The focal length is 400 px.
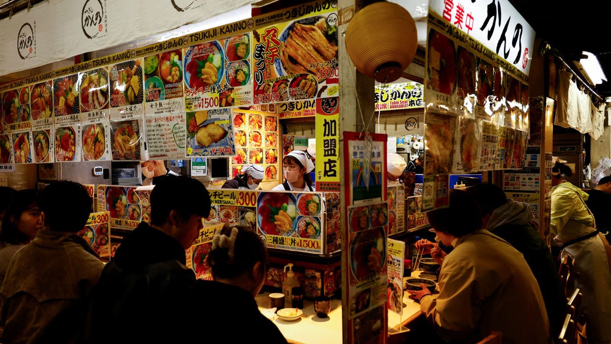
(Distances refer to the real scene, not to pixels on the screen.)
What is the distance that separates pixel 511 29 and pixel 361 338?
10.5ft

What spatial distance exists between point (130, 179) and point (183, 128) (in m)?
3.93

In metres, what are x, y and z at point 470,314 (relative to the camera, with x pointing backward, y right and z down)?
(-2.54, 1.05, 0.90)

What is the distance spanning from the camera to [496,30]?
135 inches

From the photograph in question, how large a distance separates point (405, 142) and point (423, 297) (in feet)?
16.9

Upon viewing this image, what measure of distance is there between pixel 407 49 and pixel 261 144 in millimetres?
6645

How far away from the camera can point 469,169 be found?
298 centimetres

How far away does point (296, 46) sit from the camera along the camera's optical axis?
2691 mm

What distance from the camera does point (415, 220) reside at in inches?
177

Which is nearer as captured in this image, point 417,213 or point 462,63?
point 462,63

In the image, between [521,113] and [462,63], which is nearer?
[462,63]

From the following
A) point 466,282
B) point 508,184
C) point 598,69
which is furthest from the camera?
point 598,69

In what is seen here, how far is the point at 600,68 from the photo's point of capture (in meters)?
7.00

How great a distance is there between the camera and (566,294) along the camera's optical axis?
13.8 feet

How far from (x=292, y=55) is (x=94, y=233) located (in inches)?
117

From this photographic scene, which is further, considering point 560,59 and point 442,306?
point 560,59

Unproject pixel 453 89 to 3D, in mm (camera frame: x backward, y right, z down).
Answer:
(-2678, 987, -547)

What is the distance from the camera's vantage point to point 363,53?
1.87m

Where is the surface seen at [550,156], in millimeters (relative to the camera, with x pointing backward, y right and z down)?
(-5199, 3171, -198)

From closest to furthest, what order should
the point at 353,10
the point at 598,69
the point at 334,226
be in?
the point at 353,10 < the point at 334,226 < the point at 598,69

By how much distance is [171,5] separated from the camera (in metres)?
2.71

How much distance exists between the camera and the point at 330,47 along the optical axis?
2.55 metres

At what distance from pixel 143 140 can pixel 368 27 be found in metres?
2.61
